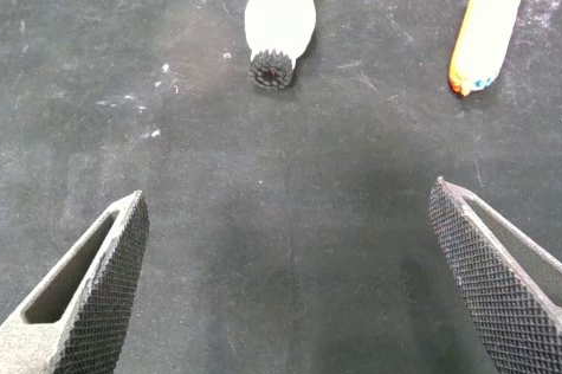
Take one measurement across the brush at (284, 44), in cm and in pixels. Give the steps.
Actual span ≈ 3.7 cm
Edge pixels: (247, 44), (308, 44)
Apparent span = 308 − 247 = 61 px
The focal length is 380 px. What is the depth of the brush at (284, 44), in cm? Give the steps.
Distance from the camera = focal length × actual span ÷ apparent span = 380 × 3.7 ÷ 61 = 23.0 cm
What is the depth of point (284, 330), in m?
0.18
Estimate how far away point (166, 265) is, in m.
0.20
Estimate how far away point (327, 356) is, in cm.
17.9
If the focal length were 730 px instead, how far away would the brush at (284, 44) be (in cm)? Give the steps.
Distance from the camera = focal length × actual span ÷ apparent span = 730 × 3.7 ÷ 61 = 44.3 cm
